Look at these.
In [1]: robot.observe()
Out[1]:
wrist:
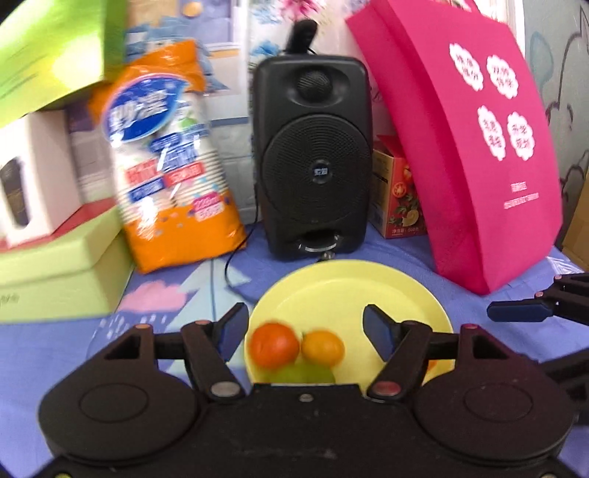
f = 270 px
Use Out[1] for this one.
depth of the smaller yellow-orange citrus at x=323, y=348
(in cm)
~20.1 cm.
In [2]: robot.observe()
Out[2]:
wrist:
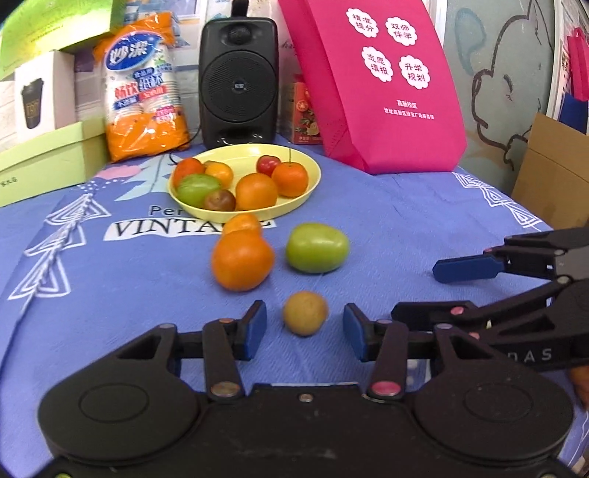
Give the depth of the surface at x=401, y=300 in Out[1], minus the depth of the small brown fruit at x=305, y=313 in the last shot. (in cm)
11.6 cm.
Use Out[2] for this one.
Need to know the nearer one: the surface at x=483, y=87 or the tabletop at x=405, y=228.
The tabletop at x=405, y=228.
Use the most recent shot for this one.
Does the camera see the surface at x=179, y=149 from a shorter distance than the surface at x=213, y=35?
Nope.
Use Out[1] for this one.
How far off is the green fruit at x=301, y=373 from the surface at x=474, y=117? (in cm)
~31.8 cm.
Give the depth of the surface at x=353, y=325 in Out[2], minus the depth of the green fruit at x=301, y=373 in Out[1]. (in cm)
-5.8 cm.
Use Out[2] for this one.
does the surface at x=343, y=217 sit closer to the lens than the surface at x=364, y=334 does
Nope.
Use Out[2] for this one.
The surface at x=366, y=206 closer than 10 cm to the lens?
Nope.
